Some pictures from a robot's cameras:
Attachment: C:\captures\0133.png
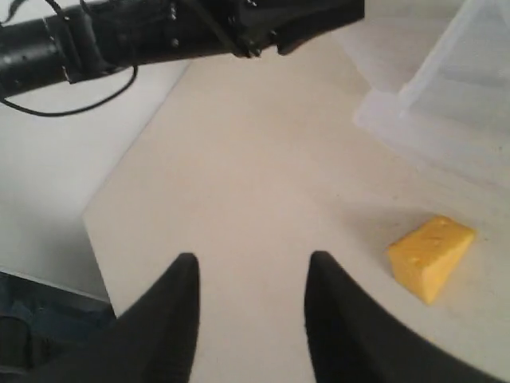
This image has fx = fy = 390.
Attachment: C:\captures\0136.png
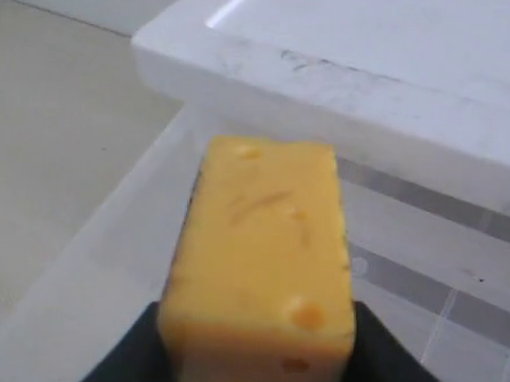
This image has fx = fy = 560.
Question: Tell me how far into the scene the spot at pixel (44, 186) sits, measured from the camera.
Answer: 49.6 centimeters

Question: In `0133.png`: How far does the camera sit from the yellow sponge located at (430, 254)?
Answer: 30.1 centimeters

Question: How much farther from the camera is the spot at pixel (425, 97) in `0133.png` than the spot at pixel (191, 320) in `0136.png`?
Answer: 28.9 centimeters

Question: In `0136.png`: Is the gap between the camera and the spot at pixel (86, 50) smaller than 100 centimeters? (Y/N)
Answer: Y

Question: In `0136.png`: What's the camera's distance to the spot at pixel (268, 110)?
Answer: 17.5 centimeters

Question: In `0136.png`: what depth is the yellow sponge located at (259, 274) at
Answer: 9.9 centimeters

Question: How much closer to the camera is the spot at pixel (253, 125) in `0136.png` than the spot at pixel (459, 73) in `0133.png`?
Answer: 12.0 centimeters

